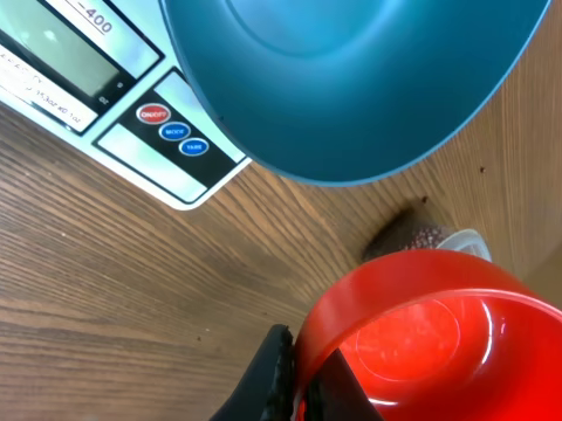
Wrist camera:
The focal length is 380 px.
[request] What distance separates the bowl at [363, 82] from pixel [404, 404]?
[reply] roughly 15.7 centimetres
[request] Between pixel [68, 324] and pixel [279, 401], how far is it?
[reply] roughly 25.0 centimetres
[request] Could you figure out which of pixel [75, 159] and pixel [390, 268] is farther away?
[reply] pixel [75, 159]
